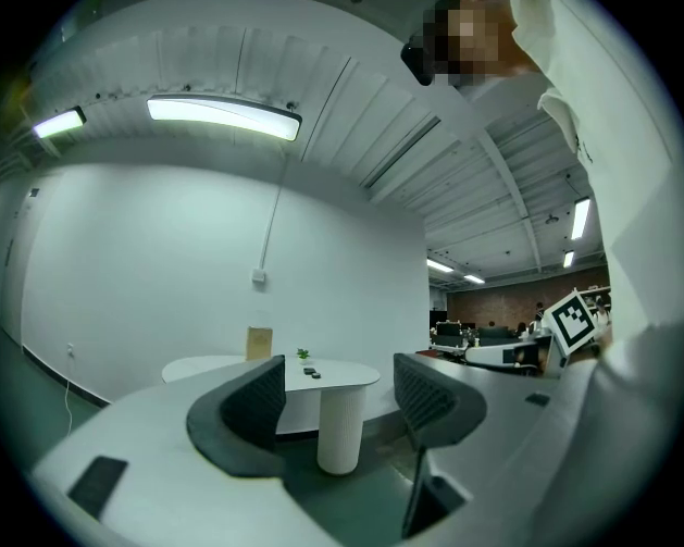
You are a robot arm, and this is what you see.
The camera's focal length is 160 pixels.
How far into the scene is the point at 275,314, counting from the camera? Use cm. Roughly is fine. 121
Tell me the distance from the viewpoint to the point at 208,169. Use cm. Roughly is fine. 115
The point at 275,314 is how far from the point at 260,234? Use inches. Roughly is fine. 27
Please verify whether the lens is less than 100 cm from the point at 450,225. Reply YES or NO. NO
